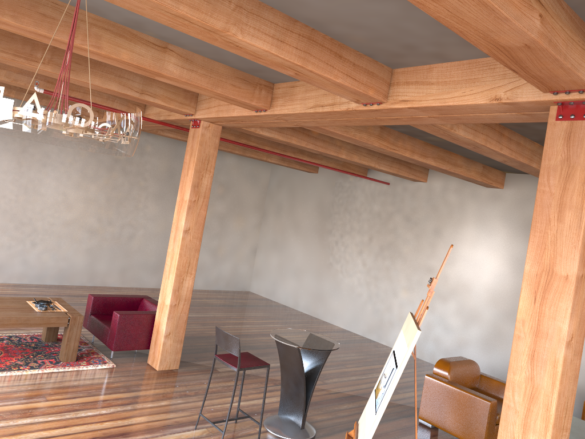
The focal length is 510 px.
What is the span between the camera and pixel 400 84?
3833mm

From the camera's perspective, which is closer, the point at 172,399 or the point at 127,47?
the point at 127,47

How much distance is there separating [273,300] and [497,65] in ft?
31.4

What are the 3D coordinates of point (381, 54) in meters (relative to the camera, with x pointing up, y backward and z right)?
(1.01, -3.61, 0.63)

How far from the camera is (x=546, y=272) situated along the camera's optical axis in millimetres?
2955

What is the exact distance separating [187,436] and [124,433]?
549 mm

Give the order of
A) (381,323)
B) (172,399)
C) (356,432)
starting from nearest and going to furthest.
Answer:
(356,432) < (172,399) < (381,323)

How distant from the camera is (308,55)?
3.34m

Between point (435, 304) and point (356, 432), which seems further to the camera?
point (435, 304)

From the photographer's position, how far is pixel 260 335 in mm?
8640

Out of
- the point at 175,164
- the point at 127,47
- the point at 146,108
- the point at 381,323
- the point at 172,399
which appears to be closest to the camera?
the point at 127,47

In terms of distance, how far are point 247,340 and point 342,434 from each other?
3202mm

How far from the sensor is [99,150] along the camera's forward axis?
2880 mm

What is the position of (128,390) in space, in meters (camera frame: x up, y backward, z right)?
(-2.07, -5.39, -1.74)

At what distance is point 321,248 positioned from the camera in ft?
36.5

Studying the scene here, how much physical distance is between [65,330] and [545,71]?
5.55 meters

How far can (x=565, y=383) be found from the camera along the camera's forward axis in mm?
2880

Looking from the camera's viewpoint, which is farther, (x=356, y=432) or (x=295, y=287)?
(x=295, y=287)

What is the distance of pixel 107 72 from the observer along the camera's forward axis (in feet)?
17.7

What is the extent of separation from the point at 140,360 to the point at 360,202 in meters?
5.64

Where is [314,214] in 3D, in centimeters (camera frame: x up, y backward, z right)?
(-42, -1146, 50)

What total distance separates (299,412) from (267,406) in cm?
70

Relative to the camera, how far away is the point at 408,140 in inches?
256
